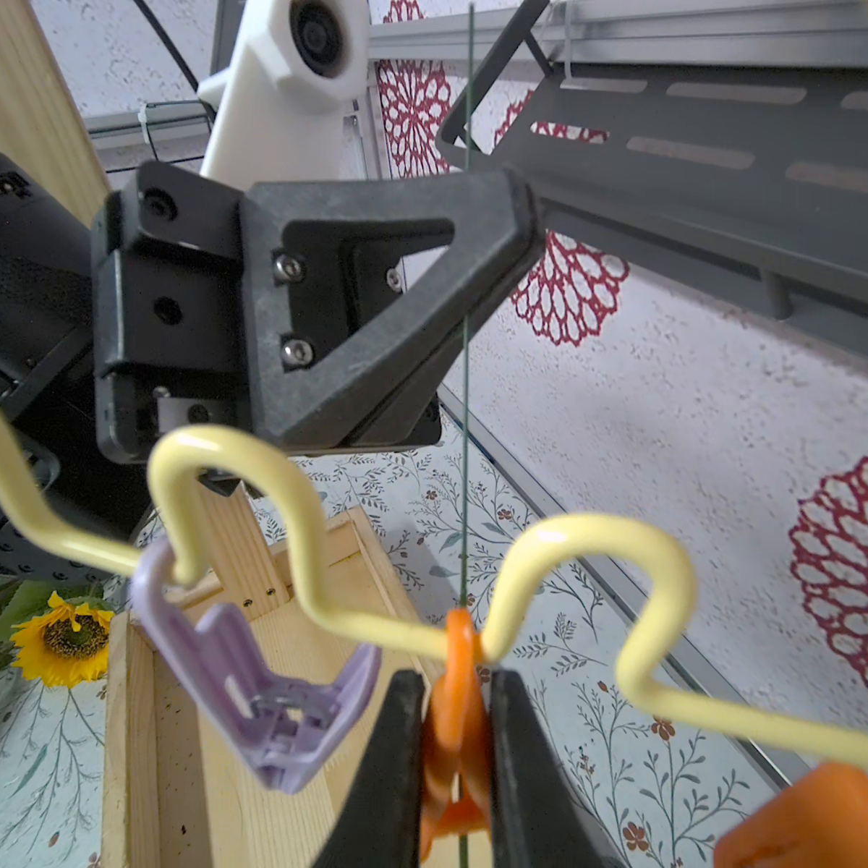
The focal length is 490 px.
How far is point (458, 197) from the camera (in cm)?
10.5
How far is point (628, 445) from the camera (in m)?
0.45
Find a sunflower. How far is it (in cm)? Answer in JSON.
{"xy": [64, 640], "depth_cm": 44.0}
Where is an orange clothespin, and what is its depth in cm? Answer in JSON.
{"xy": [458, 721], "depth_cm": 7.7}
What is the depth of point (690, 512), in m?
0.41
